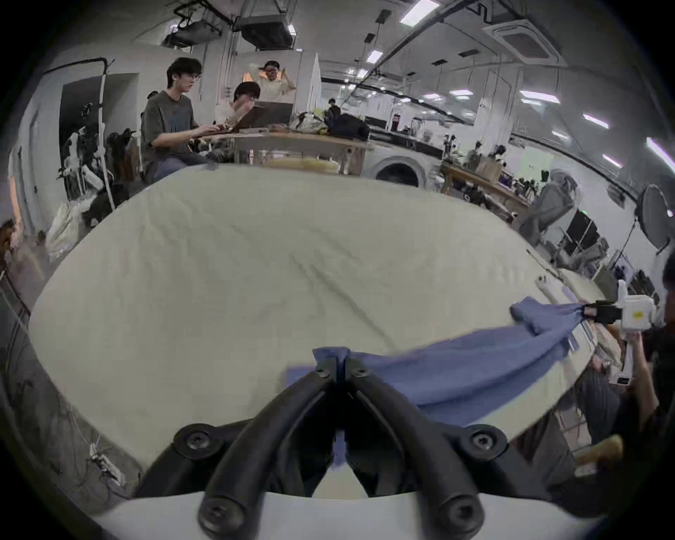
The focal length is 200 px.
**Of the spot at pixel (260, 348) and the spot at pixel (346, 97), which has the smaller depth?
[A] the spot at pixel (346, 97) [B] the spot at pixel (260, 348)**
B

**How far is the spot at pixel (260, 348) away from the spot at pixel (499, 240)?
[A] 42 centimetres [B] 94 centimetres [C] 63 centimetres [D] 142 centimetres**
B

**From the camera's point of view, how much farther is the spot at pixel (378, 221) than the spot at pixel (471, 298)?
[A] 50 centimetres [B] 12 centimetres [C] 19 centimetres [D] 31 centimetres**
C

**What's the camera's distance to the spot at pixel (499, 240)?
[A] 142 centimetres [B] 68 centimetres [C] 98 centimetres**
B

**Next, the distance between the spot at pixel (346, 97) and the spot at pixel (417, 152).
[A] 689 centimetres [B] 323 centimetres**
A

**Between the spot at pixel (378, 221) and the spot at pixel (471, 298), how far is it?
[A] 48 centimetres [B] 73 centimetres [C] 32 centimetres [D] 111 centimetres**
C

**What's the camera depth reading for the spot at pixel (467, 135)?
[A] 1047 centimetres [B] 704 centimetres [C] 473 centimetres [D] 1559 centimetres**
C

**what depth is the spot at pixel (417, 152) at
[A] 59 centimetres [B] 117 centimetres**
B

